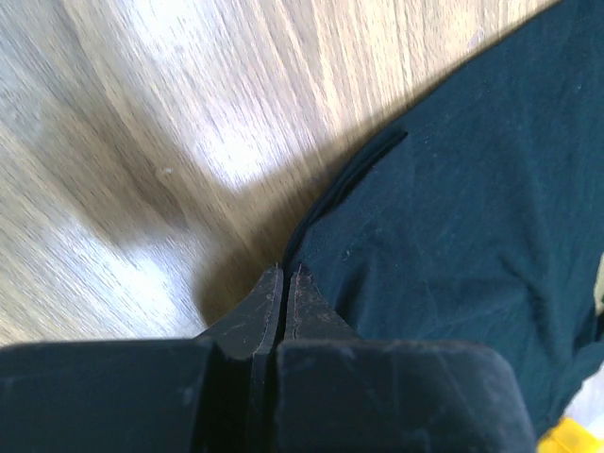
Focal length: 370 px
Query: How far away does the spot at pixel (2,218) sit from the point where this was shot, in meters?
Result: approx. 0.116 m
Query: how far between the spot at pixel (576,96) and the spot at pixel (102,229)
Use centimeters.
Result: approx. 27.0 cm
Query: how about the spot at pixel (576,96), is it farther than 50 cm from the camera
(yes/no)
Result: no
